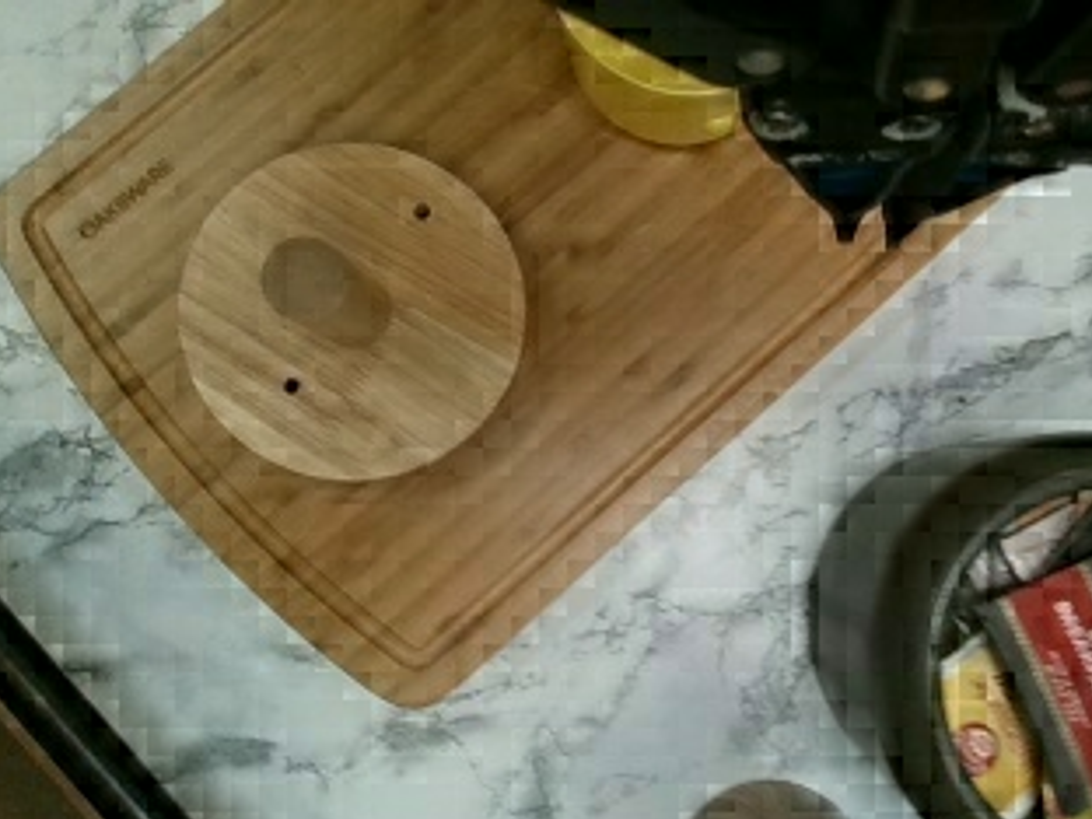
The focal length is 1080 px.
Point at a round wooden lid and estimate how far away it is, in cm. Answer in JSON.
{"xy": [351, 288], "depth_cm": 39.3}
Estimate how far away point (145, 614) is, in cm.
48.1
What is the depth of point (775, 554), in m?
0.499
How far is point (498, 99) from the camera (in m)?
0.488
